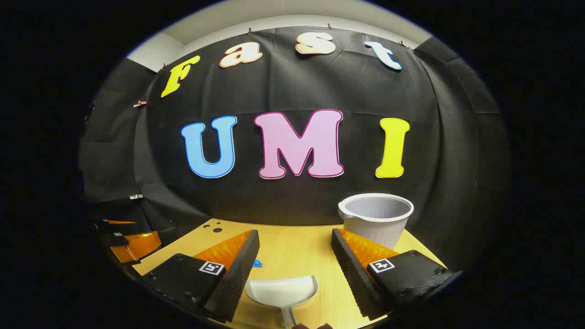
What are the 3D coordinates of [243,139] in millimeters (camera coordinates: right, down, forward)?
(-203, -134, 556)

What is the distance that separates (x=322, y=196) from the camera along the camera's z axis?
0.590 metres

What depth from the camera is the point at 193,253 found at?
1.266 ft

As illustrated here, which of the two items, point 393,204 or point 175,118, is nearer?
point 393,204

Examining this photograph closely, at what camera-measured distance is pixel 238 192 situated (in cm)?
61.6

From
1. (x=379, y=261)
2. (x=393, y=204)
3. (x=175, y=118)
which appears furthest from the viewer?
(x=175, y=118)

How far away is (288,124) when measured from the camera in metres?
0.526

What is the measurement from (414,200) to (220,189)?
0.974 metres

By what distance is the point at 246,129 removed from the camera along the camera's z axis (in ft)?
1.796

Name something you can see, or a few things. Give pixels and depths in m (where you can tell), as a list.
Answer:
- bin (377, 219): 0.272 m
- dustpan (283, 292)

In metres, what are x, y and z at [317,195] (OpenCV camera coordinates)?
(0.102, 0.128, 0.590)

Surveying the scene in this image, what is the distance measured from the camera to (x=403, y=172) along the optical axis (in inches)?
20.40

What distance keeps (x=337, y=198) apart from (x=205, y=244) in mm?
632

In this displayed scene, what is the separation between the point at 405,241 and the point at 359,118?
2.055 feet

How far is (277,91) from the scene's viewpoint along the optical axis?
0.502m

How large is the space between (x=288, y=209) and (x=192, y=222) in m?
0.560

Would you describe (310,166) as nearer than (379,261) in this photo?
No

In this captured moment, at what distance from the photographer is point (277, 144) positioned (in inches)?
21.51
